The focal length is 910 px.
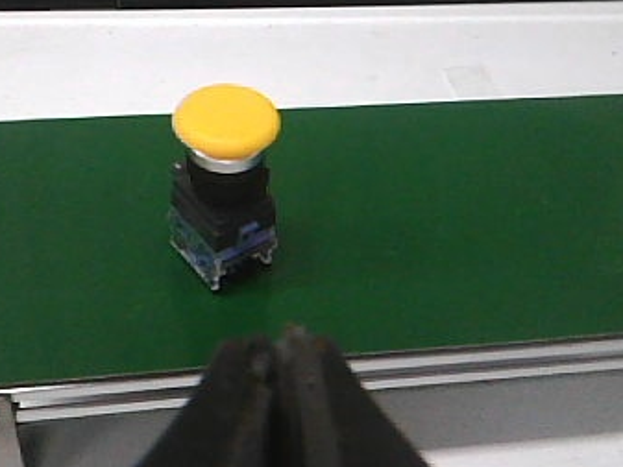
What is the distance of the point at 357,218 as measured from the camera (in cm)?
39.8

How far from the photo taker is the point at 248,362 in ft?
0.33

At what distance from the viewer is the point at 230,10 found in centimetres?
62.9

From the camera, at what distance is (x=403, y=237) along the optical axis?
39.3 cm

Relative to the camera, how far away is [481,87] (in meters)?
0.60

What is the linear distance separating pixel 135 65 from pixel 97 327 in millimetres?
276

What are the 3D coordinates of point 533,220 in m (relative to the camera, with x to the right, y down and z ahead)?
(0.098, -0.006, 0.408)

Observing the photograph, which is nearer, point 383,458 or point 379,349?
point 383,458

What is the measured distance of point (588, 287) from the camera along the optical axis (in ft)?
1.25

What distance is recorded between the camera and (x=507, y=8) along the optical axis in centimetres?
66.8

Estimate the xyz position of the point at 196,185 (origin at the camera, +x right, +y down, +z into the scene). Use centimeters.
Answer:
(-4.3, -1.8, 33.6)

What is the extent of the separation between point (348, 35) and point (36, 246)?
324mm

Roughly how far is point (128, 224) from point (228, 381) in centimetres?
29.3

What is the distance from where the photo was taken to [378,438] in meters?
0.09

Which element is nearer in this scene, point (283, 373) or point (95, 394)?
point (283, 373)

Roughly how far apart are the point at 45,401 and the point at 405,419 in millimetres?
164

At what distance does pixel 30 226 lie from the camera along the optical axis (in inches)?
14.75

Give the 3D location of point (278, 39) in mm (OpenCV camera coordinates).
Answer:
(-22, -131, 611)

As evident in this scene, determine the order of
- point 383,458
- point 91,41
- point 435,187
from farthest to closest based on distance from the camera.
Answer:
point 91,41 > point 435,187 > point 383,458

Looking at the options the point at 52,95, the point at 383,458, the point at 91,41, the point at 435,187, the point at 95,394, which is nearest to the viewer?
the point at 383,458

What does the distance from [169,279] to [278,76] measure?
10.03 inches

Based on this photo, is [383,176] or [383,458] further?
[383,176]

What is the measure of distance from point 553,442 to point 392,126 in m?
0.16
